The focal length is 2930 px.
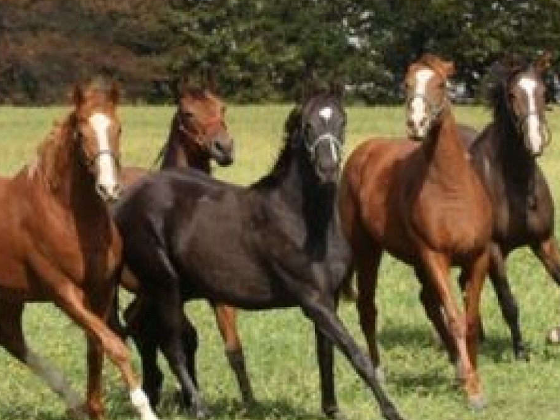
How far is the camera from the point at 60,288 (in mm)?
17039

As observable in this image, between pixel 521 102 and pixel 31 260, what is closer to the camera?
pixel 31 260

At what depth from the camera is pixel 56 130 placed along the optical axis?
17272mm

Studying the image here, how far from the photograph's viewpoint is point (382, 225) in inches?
870

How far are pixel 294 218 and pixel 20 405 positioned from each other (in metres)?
3.08

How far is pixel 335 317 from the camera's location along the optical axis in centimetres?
1719

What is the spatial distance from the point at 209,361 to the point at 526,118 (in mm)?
3244

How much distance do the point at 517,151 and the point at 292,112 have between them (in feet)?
20.1

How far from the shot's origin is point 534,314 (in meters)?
27.8

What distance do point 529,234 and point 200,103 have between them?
3517 millimetres

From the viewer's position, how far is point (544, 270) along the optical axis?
33.0 meters

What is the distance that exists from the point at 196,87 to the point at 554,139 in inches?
1722

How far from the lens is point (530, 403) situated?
1934cm

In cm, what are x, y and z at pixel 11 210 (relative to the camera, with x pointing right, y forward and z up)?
(-161, 1765, 0)

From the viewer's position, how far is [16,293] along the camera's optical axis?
1779cm

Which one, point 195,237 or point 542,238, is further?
point 542,238

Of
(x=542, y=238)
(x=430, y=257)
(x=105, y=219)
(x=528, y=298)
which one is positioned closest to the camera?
(x=105, y=219)

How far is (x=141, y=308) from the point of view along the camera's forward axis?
19.2m

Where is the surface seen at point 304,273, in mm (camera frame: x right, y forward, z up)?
(146, 17297, -377)

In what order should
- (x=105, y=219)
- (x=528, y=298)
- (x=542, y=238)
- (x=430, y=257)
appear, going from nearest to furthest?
(x=105, y=219)
(x=430, y=257)
(x=542, y=238)
(x=528, y=298)

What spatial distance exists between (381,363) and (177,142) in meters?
2.95

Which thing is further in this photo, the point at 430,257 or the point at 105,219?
the point at 430,257

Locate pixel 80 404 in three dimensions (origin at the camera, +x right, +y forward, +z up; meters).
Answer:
(-1.23, 18.12, -1.20)
